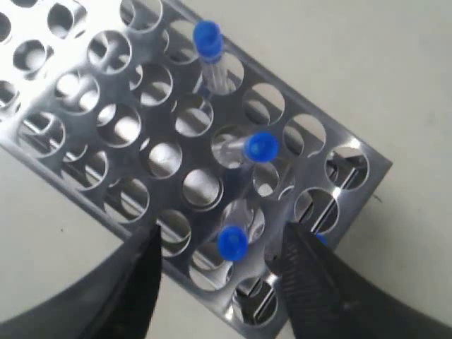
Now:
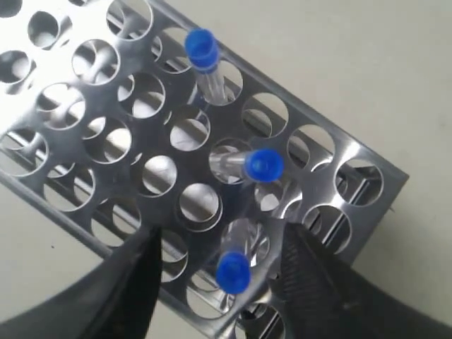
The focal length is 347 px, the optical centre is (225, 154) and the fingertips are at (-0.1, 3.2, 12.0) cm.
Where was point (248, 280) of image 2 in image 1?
[246, 250]
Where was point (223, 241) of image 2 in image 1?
[223, 220]
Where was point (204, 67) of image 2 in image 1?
[210, 57]
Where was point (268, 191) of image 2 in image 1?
[264, 182]
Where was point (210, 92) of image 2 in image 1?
[213, 82]
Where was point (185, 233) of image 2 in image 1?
[188, 212]
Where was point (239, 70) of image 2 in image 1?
[240, 62]
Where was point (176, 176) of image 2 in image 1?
[181, 160]
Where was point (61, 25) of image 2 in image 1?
[76, 16]
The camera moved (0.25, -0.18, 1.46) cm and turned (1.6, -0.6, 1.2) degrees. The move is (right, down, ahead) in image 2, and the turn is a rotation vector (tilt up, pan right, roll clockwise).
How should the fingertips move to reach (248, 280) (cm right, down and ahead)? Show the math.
In image 1: (246, 250)
Lens distortion: small
With the camera's turn undone = (246, 250) rotated by (-1.6, 0.6, -1.2) degrees = (252, 260)
Parallax in y = 260 - 280 = -20 px
Pixels from centre = 260 - 154 = 106 px
Depth = (focal length * move down - pixels from centre * move ahead) / parallax = (347 * (-0.18) - 106 * 1.46) / (-20) = (-62.46 - 154.76) / (-20) = -217.22 / (-20) = 10.9 cm
Right of the camera = (x - centre x) * depth / focal length = (248 - 225) * 10.9 / 347 = 0.7 cm
Down from the camera = (y - centre y) * depth / focal length = (280 - 154) * 10.9 / 347 = 4.0 cm
Offset = (right, down, depth) - fingertips = (0.7, 4.0, 10.9) - (-0.1, 3.2, 12.0) = (0.8, 0.8, -1.1) cm
Is that point where the fingertips would close? yes
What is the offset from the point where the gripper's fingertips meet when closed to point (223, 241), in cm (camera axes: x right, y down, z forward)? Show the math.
In image 1: (223, 220)
Lens distortion: small
With the camera's turn undone = (223, 220) rotated by (-1.6, 0.6, -1.2) degrees = (228, 230)
Parallax in y = 230 - 241 = -11 px
Pixels from centre = 230 - 154 = 76 px
Depth = (focal length * move down - pixels from centre * move ahead) / parallax = (347 * (-0.18) - 76 * 1.46) / (-11) = (-62.46 - 110.96) / (-11) = -173.42 / (-11) = 15.8 cm
Right of the camera = (x - centre x) * depth / focal length = (223 - 225) * 15.8 / 347 = -0.1 cm
Down from the camera = (y - centre y) * depth / focal length = (241 - 154) * 15.8 / 347 = 4.0 cm
Offset = (right, down, depth) - fingertips = (-0.1, 4.0, 15.8) - (-0.1, 3.2, 12.0) = (0.0, 0.8, 3.8) cm
Is that point where the fingertips would close? no
